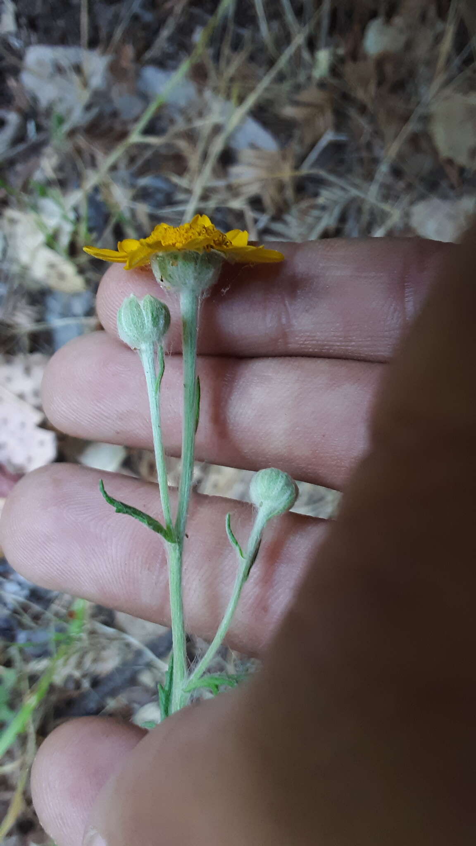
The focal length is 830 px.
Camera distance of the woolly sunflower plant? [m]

About 0.117 metres

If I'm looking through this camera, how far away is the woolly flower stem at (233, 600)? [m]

About 0.117 metres

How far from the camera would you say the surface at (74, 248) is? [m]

About 0.171 metres

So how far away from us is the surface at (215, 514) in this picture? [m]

About 0.137 metres

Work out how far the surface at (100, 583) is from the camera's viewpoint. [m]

About 0.138 metres

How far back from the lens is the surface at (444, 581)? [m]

About 0.077 metres

